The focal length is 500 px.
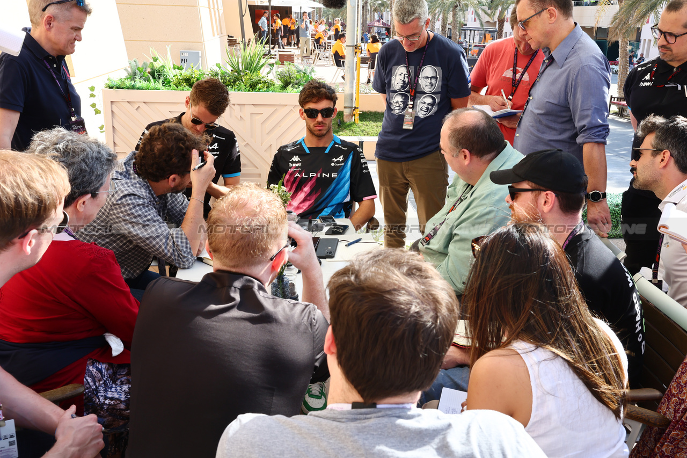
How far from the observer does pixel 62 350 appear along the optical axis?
1926mm

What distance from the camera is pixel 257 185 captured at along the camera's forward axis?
2.16 metres

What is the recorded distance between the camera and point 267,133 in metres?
5.35

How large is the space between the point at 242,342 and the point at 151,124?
3.46 m

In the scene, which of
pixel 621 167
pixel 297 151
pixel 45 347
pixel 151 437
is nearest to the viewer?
pixel 151 437

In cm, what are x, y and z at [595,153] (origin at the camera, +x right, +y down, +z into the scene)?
(152, -46, 301)

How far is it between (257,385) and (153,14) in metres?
9.84

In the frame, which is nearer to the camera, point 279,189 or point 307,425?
point 307,425

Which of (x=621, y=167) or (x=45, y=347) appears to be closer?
(x=45, y=347)

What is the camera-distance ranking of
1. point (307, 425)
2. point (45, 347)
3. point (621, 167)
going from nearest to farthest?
point (307, 425) → point (45, 347) → point (621, 167)

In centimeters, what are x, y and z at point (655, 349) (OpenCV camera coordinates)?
(132, 51, 211)

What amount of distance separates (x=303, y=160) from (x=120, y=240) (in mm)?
1624

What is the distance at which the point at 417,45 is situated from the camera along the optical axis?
4141mm

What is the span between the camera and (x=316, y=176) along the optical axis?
379 centimetres

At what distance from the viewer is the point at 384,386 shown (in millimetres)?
1001

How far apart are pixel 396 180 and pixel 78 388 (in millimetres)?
3138

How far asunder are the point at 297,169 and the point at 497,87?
1.85 m

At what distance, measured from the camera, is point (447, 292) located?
1114 millimetres

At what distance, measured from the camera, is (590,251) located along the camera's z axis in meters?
2.02

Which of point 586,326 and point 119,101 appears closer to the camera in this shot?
point 586,326

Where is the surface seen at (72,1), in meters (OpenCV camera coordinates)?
(-1.72, -1.44, 3.17)

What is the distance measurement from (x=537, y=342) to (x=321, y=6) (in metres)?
19.0

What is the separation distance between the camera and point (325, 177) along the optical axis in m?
3.79
